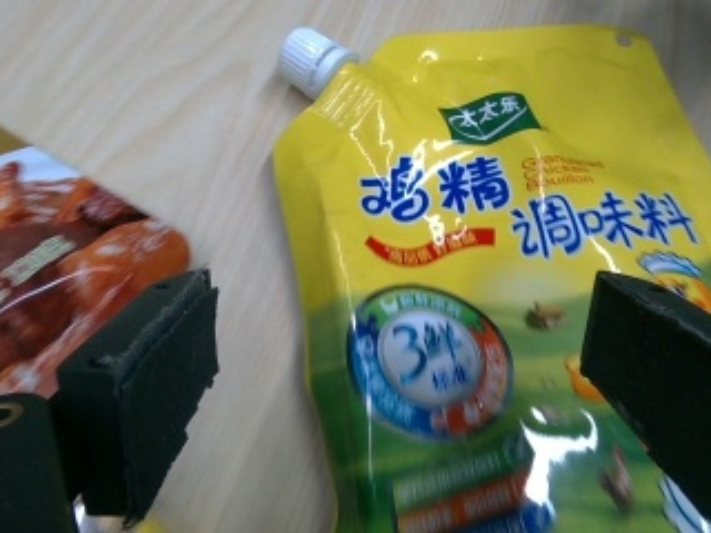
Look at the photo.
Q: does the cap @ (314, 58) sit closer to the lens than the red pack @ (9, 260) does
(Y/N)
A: N
